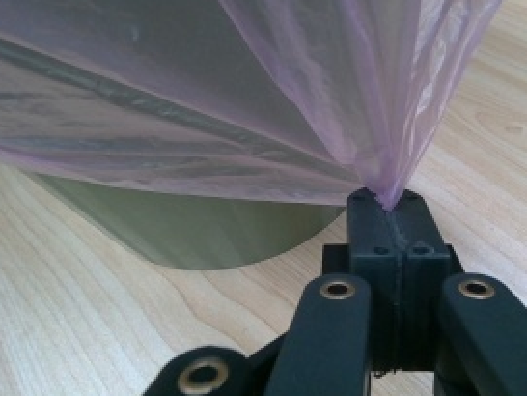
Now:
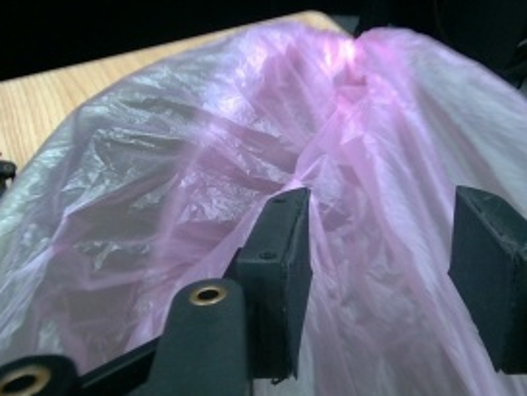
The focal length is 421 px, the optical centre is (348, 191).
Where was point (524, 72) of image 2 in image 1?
out of view
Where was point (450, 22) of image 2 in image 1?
out of view
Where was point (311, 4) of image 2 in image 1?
out of view
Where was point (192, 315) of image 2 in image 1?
on the gripper
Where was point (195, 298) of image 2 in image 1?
on the gripper
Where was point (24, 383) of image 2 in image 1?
on the gripper
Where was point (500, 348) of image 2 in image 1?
on the gripper
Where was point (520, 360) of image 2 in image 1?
on the gripper
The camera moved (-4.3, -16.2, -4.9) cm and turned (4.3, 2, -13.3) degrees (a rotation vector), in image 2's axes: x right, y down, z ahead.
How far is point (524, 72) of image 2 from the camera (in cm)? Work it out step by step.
In image 1: out of view, so can't triangulate
Depth by eye ≈ 168.1 cm
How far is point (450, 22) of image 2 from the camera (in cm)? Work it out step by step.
In image 1: out of view, so can't triangulate
Depth by eye ≈ 152.9 cm
